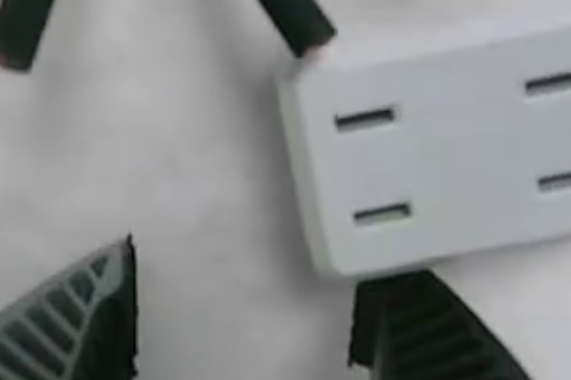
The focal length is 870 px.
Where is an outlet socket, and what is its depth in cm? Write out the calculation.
Position in the image: (508, 134)
Endpoints: (501, 13), (546, 239)
Span in the image = √((546 - 501)² + (239 - 13)²) = 230 px
Real span ≈ 2.9 cm
Depth = focal length × real span / span in the image = 870 × 2.9 / 230 = 11.0 cm
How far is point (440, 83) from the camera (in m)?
0.101
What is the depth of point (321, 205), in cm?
10.7
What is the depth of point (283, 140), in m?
0.115
